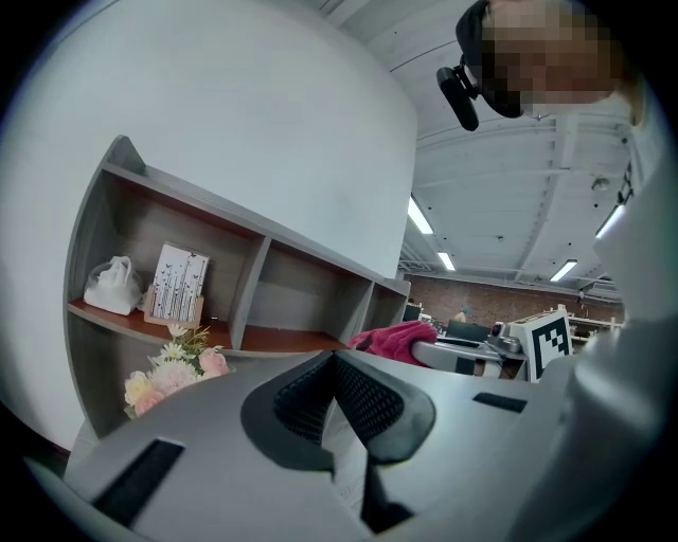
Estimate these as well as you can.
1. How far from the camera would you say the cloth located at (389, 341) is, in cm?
18.5 cm
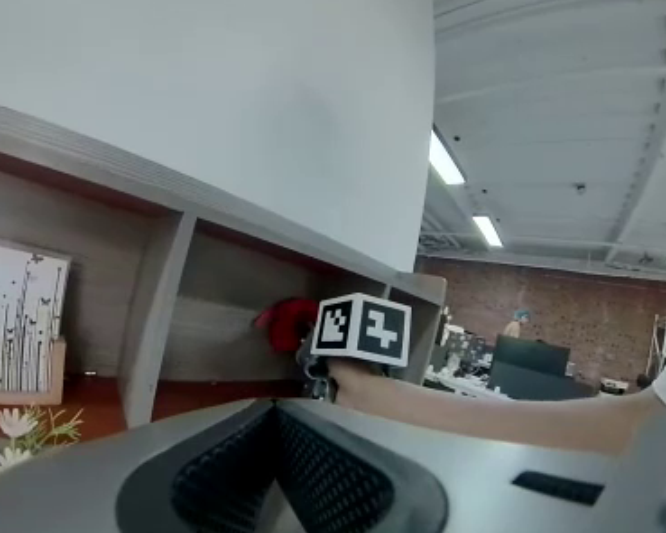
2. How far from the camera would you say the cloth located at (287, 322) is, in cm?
41.8 cm
